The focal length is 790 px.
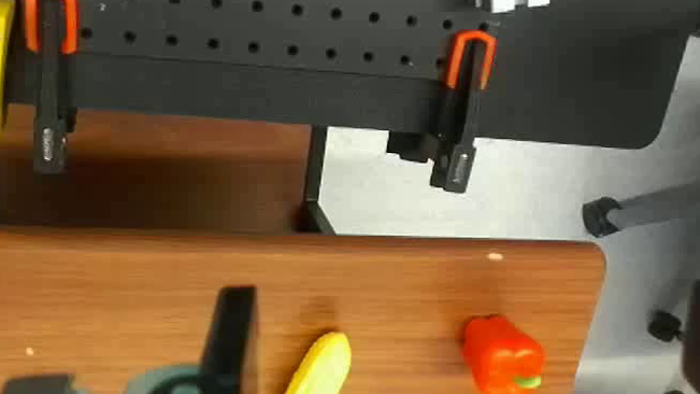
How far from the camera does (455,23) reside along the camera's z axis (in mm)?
536

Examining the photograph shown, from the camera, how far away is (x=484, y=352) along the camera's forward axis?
54.0cm

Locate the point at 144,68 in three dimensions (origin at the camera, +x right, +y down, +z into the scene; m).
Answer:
(-0.131, -0.082, 0.505)

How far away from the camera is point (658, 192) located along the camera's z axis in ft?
4.816

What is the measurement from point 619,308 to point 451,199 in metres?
0.426

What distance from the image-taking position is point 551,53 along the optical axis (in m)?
0.561

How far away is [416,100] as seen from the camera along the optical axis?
555 mm

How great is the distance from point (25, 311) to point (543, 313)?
0.363 m

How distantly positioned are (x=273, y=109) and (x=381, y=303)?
15.4 cm

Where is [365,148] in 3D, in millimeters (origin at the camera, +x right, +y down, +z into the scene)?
(25, -82, 1327)

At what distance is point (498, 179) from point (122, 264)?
986 mm

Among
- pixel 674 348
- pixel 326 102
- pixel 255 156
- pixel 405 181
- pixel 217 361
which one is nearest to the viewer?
pixel 217 361

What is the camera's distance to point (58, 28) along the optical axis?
1.541 ft

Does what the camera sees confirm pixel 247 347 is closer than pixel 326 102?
Yes

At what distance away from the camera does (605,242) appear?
1468 mm

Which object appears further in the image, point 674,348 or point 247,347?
point 674,348

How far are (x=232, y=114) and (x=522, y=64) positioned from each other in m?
0.205

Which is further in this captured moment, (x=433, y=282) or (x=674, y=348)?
(x=674, y=348)

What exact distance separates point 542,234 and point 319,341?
98.7 cm

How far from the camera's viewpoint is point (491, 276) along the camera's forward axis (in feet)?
1.866

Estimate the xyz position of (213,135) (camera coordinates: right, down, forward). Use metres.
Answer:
(-0.145, -0.065, 0.837)

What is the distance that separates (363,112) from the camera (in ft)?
1.802

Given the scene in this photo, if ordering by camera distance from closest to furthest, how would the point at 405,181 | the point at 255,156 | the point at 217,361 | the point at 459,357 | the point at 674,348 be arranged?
the point at 217,361, the point at 459,357, the point at 255,156, the point at 405,181, the point at 674,348
